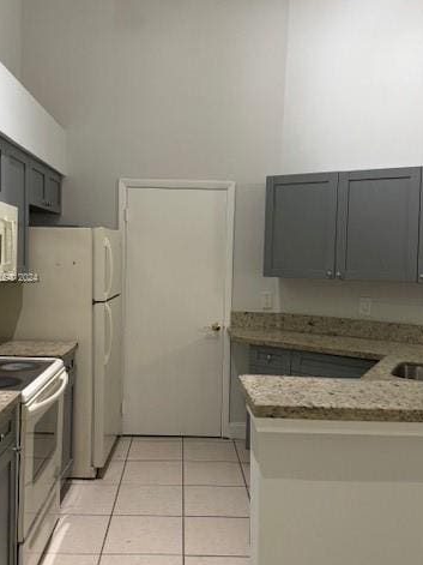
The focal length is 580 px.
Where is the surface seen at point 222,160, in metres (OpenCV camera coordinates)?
(0.08, -0.93, 4.38)

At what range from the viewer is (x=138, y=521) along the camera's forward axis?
3.11 meters

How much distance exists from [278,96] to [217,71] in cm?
50

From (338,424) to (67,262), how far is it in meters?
2.39

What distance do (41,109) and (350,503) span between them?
119 inches

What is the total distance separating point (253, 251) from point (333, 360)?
3.70ft

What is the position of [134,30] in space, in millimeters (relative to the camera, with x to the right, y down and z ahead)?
(-581, -1905, 4322)

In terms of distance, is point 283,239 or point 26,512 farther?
point 283,239

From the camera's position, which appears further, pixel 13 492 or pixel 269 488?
pixel 13 492

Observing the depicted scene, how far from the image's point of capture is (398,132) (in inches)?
156

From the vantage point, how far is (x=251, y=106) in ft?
14.3

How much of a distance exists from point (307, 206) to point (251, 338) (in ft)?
3.26

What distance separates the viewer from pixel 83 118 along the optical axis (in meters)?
4.35

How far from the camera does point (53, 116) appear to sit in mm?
4282

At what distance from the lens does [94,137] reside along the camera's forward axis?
4.35m

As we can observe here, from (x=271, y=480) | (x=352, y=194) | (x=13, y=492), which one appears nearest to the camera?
(x=271, y=480)

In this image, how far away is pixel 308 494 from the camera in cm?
162

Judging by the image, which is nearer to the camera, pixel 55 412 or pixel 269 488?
pixel 269 488

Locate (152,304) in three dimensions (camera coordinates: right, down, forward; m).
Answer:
(-0.46, 0.17, 4.47)

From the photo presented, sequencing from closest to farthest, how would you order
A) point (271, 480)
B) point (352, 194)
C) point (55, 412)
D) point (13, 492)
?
point (271, 480) → point (13, 492) → point (55, 412) → point (352, 194)

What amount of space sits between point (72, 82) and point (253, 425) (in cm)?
348

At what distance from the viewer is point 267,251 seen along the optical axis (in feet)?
13.7

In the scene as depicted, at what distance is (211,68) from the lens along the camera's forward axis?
434 centimetres
